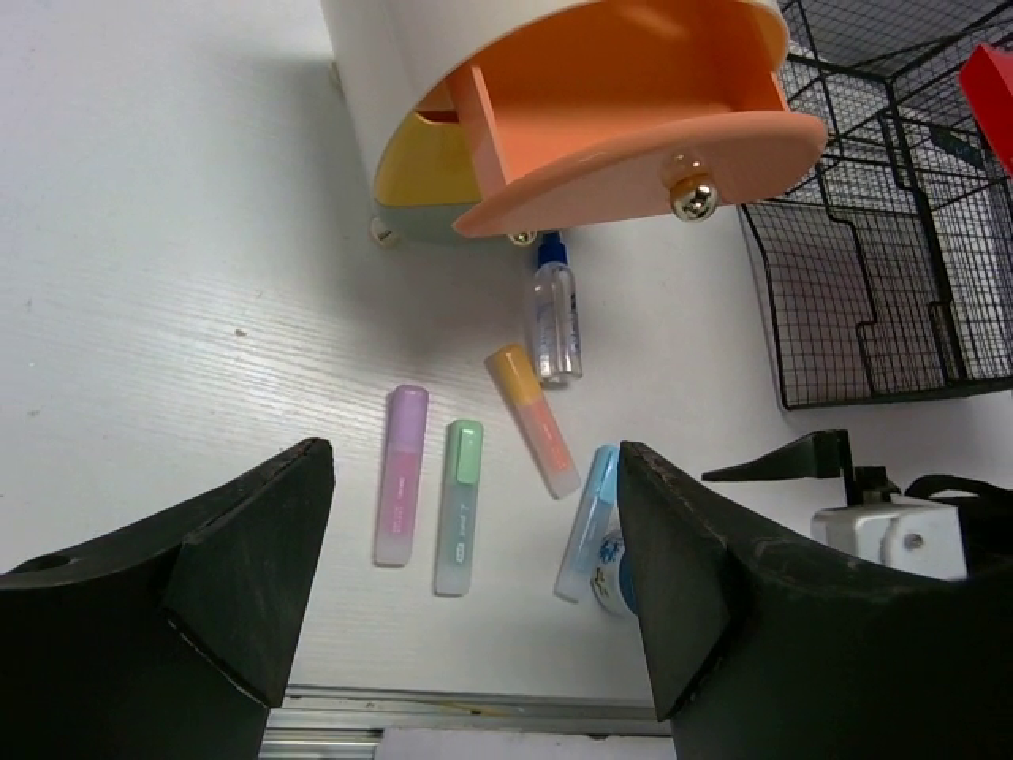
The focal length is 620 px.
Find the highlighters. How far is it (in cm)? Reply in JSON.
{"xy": [458, 507], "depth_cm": 42.3}
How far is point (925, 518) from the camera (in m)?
0.230
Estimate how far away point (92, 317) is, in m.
0.370
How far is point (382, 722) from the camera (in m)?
0.387
